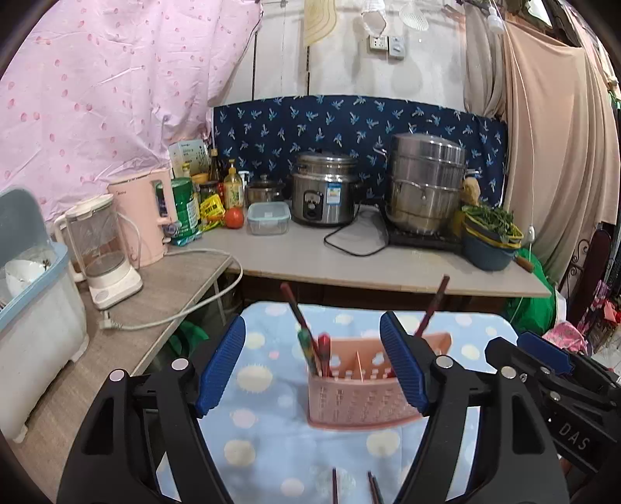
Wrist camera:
Question: The point at x=395, y=76 and the point at x=378, y=439: which of them is farther from the lens?
[1] the point at x=395, y=76 [2] the point at x=378, y=439
Answer: [1]

Question: The point at x=276, y=110 and the point at x=232, y=246: which of them is farther from the lens?
[1] the point at x=276, y=110 [2] the point at x=232, y=246
Answer: [1]

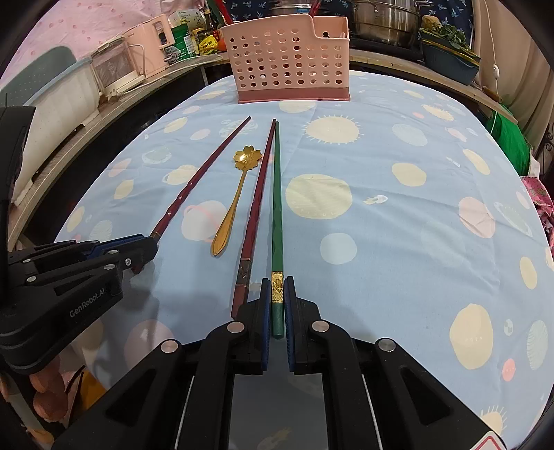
Question: The point at x=411, y=217 and the point at x=346, y=169: which of them is farther from the lens?
[1] the point at x=411, y=217 [2] the point at x=346, y=169
Answer: [2]

Question: The point at x=269, y=125 and the point at x=237, y=324: which of them is farther from the lens?
[1] the point at x=269, y=125 [2] the point at x=237, y=324
Answer: [1]

